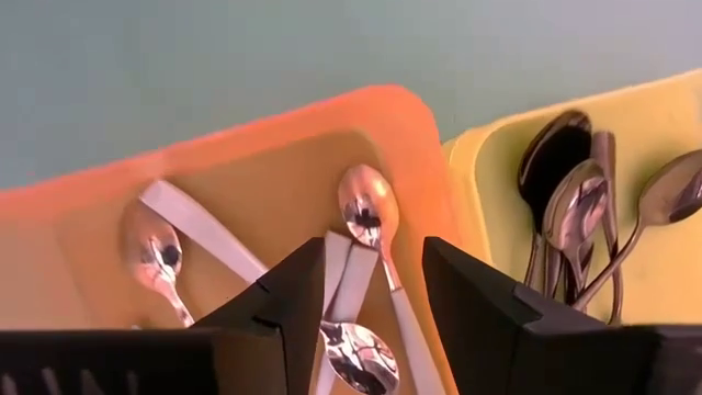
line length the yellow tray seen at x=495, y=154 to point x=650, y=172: 10.0 centimetres
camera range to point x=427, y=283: 10.3 centimetres
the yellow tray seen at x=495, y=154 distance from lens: 19.8 centimetres
